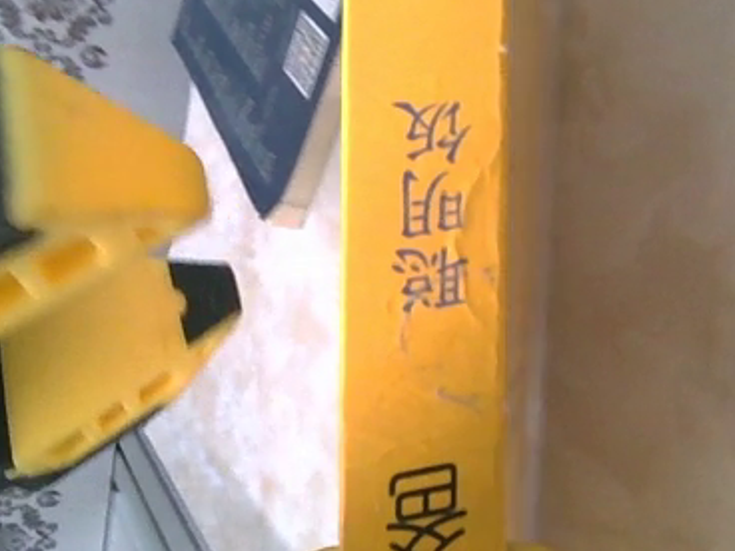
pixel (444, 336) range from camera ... 6 cm
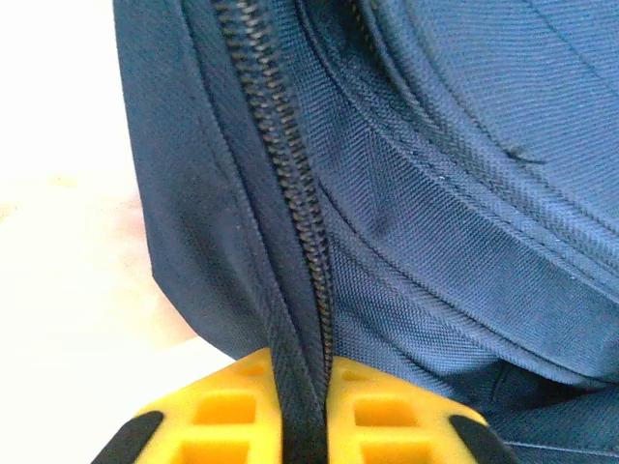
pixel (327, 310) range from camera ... 7 cm
